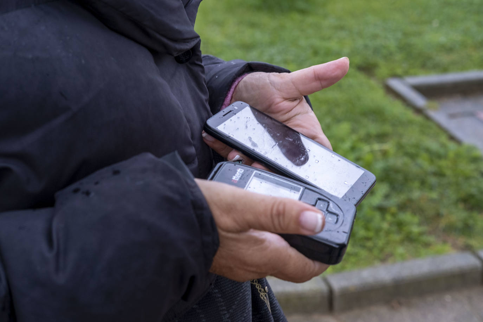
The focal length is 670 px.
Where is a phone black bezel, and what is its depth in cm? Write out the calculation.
Pixel: (271, 164)
Edges: (207, 120), (368, 192)
Apparent span = sqrt((368 - 207)**2 + (192 - 120)**2) = 176 px
Real span ~ 14.3 cm
Depth = focal length * real span / apparent span = 670 * 14.3 / 176 = 54.4 cm
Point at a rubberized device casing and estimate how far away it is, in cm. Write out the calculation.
Pixel: (310, 195)
Edges: (221, 162), (347, 242)
Apparent span = sqrt((347 - 221)**2 + (242 - 162)**2) = 149 px
Real span ~ 10.3 cm
Depth = focal length * real span / apparent span = 670 * 10.3 / 149 = 46.3 cm
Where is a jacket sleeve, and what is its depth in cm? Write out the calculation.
Pixel: (229, 75)
Edges: (206, 81), (290, 71)
Apparent span = sqrt((290 - 206)**2 + (81 - 71)**2) = 85 px
Real span ~ 7.1 cm
Depth = focal length * real span / apparent span = 670 * 7.1 / 85 = 56.0 cm
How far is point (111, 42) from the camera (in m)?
0.434
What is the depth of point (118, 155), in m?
0.427
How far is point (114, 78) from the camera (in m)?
0.424
